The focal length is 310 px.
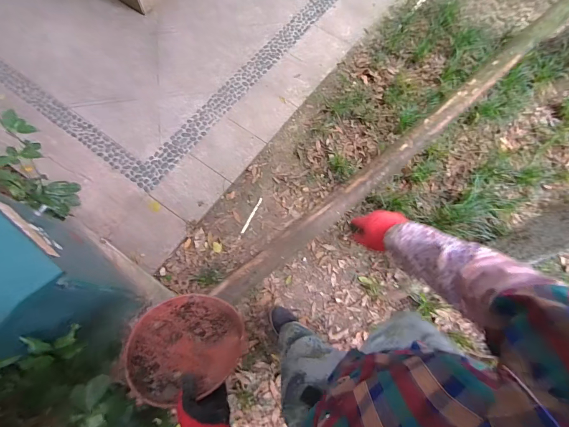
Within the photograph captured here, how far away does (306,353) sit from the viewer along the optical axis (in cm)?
81.8

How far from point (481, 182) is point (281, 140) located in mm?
1103

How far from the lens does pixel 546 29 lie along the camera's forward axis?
131.4 cm

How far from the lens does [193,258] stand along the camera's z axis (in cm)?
153.0

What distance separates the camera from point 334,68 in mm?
1951

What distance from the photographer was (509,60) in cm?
120.9

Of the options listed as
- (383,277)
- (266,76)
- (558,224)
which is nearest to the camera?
(558,224)

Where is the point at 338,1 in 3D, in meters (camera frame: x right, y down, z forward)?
(0.382, -1.513, 2.203)

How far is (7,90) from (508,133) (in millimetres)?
2953

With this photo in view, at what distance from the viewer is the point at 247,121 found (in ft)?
5.94

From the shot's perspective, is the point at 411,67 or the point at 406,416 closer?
the point at 406,416

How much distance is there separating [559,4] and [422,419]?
1948 millimetres

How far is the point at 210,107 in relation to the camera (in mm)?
1824

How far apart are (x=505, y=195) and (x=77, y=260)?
2053 millimetres

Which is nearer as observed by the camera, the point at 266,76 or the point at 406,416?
the point at 406,416

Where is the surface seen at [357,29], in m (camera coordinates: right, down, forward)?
(0.496, -1.252, 2.103)

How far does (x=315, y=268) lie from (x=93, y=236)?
1074 millimetres

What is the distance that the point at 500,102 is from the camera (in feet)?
6.13

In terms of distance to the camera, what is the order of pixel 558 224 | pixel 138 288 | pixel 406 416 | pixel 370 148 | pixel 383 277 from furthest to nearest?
pixel 370 148 > pixel 383 277 > pixel 138 288 > pixel 558 224 > pixel 406 416

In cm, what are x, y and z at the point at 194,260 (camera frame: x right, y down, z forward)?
(-44.6, 23.4, 152.6)

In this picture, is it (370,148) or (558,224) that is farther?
(370,148)

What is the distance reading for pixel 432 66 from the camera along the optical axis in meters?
1.97

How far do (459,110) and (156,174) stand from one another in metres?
1.44
